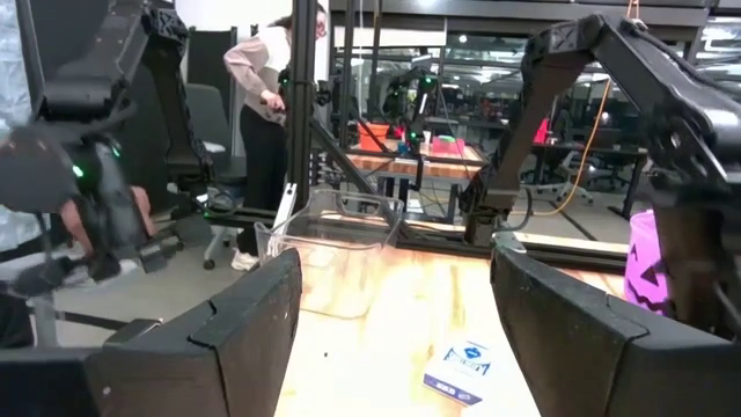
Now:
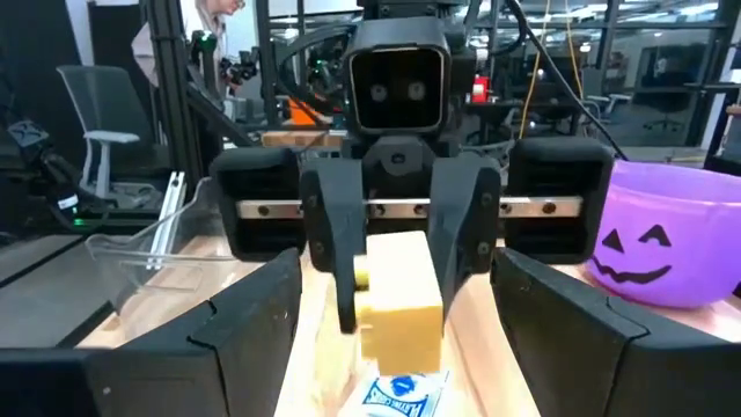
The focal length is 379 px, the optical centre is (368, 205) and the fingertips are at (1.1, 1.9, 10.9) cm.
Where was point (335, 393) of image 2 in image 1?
[422, 353]
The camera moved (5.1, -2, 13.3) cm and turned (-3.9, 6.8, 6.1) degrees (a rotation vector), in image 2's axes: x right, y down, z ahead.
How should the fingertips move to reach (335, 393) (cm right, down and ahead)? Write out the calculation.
In image 1: (422, 353)
Lens distortion: small
With the camera's turn undone = (422, 353) rotated by (3.9, -6.8, -6.1) degrees = (390, 319)
Shift in y = 319 - 393 = -74 px
Pixels from centre = 319 - 205 = 114 px
Depth = (focal length · move down - pixels from centre · move ahead) / shift = (379 · (-2) - 114 · 13.3) / (-74) = (-758 - 1516.2) / (-74) = -2274.2 / (-74) = 30.7 cm
Right of the camera = (x - centre x) · depth / focal length = (335 - 368) · 30.7 / 379 = -2.7 cm
Down from the camera = (y - centre y) · depth / focal length = (393 - 205) · 30.7 / 379 = 15.2 cm
Offset = (right, down, depth) - fingertips = (-2.7, 15.2, 30.7) - (1.1, 1.9, 10.9) = (-3.8, 13.3, 19.8) cm
Would the fingertips close on that exact spot? no
